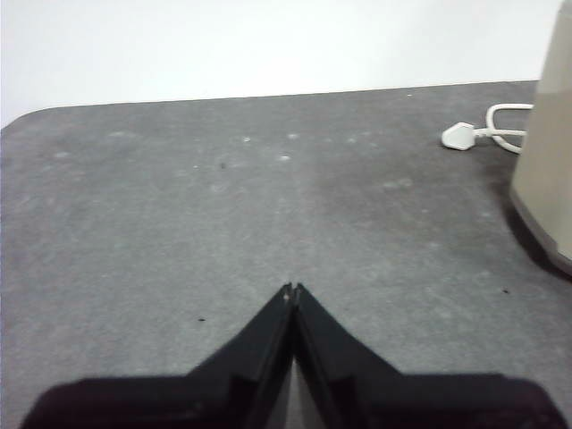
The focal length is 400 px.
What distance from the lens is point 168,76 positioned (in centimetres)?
69.1

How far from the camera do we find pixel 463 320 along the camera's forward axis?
27.4 cm

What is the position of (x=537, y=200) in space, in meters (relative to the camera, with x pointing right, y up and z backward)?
(0.194, 0.011, -0.324)

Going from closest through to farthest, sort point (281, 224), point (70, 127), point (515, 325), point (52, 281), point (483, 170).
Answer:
point (515, 325)
point (52, 281)
point (281, 224)
point (483, 170)
point (70, 127)

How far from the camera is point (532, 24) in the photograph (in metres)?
0.720

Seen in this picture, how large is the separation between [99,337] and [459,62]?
730 mm

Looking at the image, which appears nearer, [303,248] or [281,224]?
[303,248]

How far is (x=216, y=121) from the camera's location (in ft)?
2.016

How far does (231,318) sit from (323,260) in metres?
0.092

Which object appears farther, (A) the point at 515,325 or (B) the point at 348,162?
(B) the point at 348,162

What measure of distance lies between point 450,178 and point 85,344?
0.377 metres

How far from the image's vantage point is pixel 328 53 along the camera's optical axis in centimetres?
70.2

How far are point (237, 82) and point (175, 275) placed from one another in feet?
1.575

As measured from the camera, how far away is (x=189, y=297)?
0.297m

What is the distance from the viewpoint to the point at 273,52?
690mm

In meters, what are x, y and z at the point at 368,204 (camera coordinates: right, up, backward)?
(0.075, 0.011, -0.403)

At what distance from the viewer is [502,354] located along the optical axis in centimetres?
25.0

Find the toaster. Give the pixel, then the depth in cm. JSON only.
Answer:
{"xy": [550, 179], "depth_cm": 30.7}
